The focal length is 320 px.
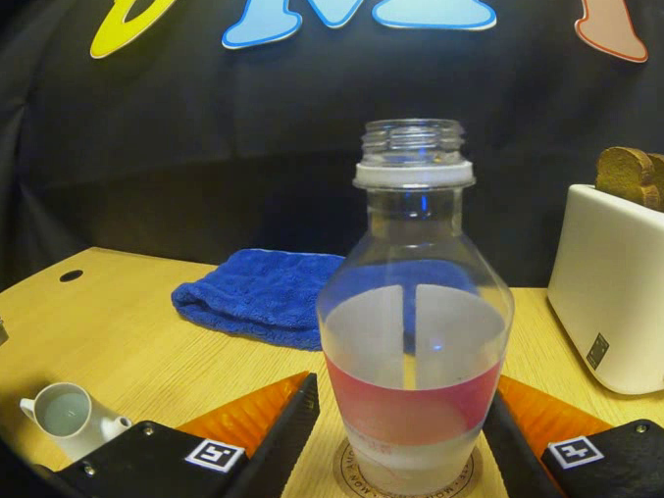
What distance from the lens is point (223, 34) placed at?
32.0 cm

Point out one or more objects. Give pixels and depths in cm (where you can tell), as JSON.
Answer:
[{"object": "white toaster", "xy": [650, 295], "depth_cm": 11.5}, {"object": "wooden table", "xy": [154, 354], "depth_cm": 25.9}, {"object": "white teapot", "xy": [72, 413]}, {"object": "blue towel", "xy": [263, 295], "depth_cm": 30.9}, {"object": "uncapped water bottle", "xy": [415, 315]}]

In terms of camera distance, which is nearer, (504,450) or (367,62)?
(504,450)

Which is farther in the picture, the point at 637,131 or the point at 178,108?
the point at 178,108

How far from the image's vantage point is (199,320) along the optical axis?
306 millimetres

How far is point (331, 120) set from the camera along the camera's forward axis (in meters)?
0.336

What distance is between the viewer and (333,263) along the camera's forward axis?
37.8 centimetres

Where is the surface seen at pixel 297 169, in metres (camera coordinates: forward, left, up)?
(0.369, 0.044, 0.109)

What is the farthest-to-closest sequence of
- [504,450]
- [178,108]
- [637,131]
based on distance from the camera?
[178,108]
[637,131]
[504,450]

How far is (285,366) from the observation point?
0.248 metres

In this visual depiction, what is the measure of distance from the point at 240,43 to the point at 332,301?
421 mm

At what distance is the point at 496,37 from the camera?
249mm

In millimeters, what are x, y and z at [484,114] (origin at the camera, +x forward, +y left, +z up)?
(291, -164, 174)

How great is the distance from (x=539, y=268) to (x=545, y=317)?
9.0 centimetres

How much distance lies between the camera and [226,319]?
0.976 feet

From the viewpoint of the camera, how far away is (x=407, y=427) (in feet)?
0.271

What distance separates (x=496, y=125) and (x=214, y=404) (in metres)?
0.413

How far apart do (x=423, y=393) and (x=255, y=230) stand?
0.377m
